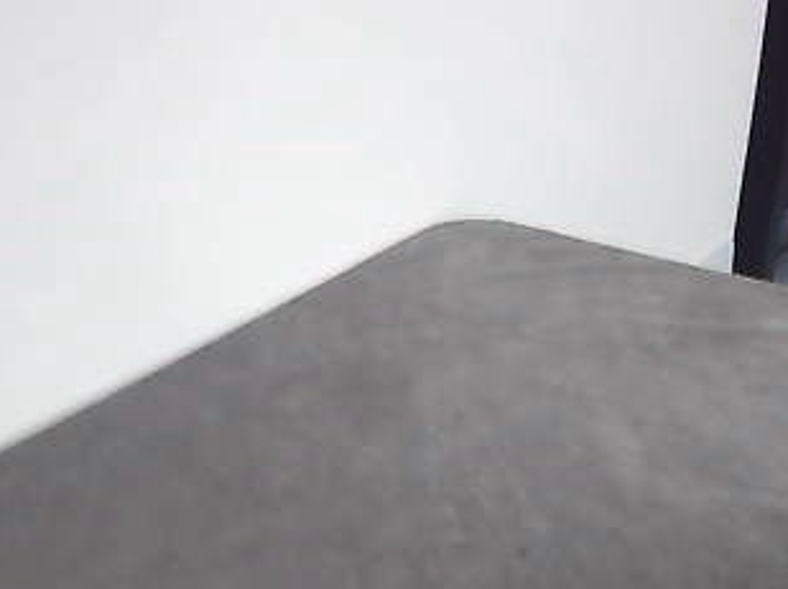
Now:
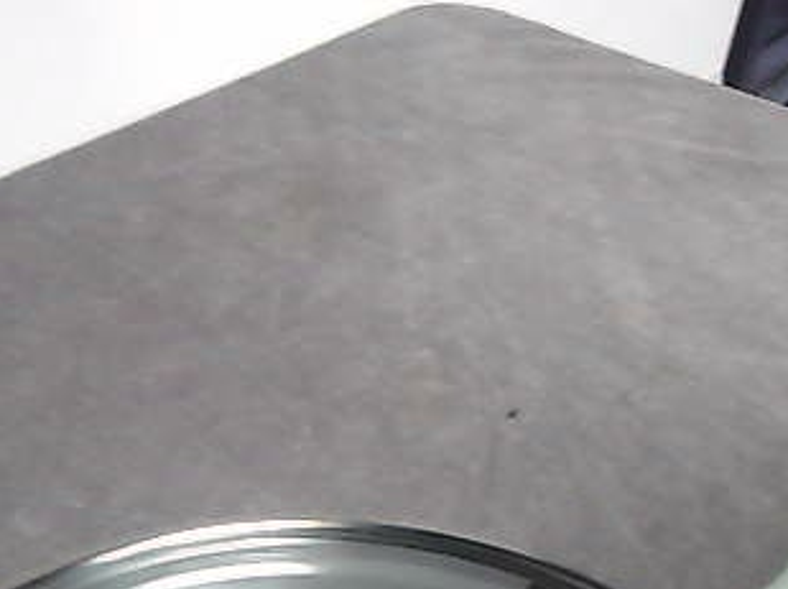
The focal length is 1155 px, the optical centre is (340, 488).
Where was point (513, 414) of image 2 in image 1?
[522, 553]
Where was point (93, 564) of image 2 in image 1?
out of view
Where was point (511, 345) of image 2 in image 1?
[520, 498]
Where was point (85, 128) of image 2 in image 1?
[165, 351]
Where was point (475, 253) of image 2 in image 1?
[489, 425]
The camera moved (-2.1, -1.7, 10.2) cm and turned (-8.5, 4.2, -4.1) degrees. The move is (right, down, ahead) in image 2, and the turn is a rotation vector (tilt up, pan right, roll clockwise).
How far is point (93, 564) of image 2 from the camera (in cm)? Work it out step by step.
Match in image 1: out of view, so can't triangulate
Depth ~ 19.0 cm
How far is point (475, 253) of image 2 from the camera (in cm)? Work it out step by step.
Match in image 1: (489, 425)
Lens distortion: small
Corrected for the turn = (489, 425) rotated by (8.5, -4.2, 4.1) degrees = (416, 260)
Disparity in x = 416 - 475 = -59 px
Pixels from centre = 416 - 340 = 76 px
Depth = (focal length * move right - pixels from centre * move ahead) / disparity = (1155 * (-2.1) - 76 * 10.2) / (-59) = (-2425.5 - 775.2) / (-59) = -3200.7 / (-59) = 54.2 cm
